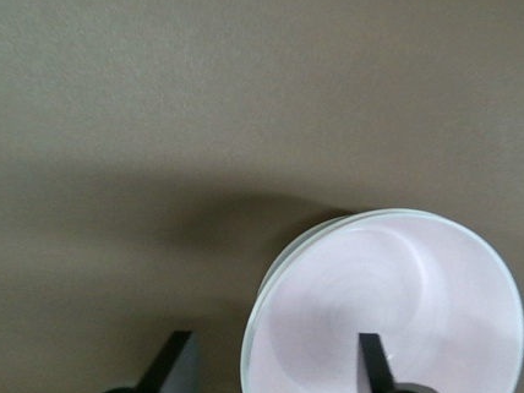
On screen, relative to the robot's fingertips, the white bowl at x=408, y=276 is higher.
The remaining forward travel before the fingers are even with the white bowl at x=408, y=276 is 61mm.
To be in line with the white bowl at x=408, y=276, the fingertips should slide 59mm right.
